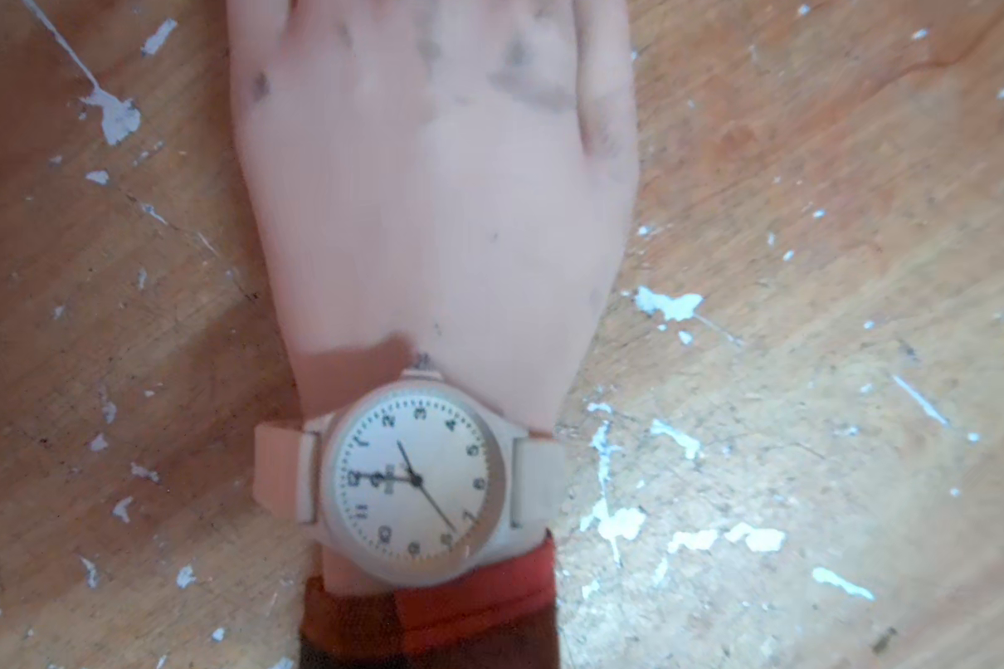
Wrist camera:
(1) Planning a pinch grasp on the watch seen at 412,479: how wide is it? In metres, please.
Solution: 0.047 m.
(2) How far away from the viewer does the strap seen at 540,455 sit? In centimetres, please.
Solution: 10.4 cm.
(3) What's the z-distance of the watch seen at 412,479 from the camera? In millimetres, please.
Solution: 97 mm.
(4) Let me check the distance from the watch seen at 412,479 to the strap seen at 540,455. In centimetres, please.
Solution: 2.5 cm.
